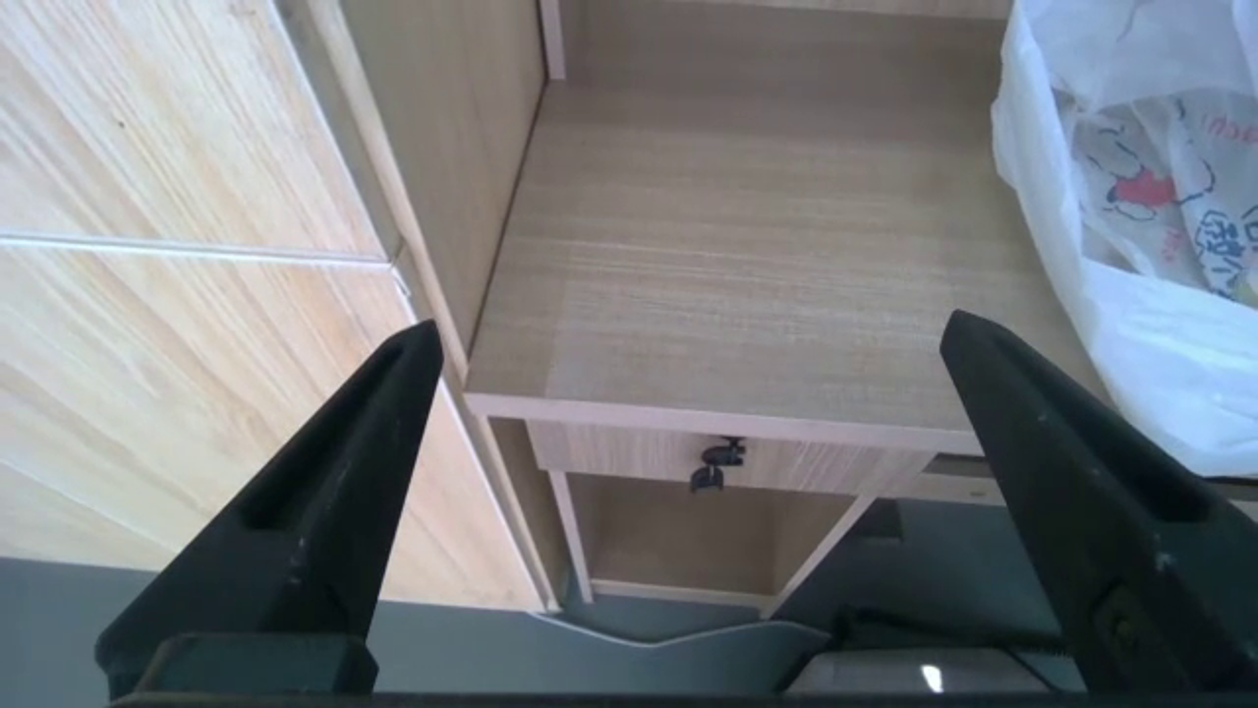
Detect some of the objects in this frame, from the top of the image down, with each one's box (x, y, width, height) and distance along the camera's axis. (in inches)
1. white plastic bag: [993, 0, 265, 476]; 20.6 in
2. wooden cabinet: [0, 0, 568, 610]; 11.3 in

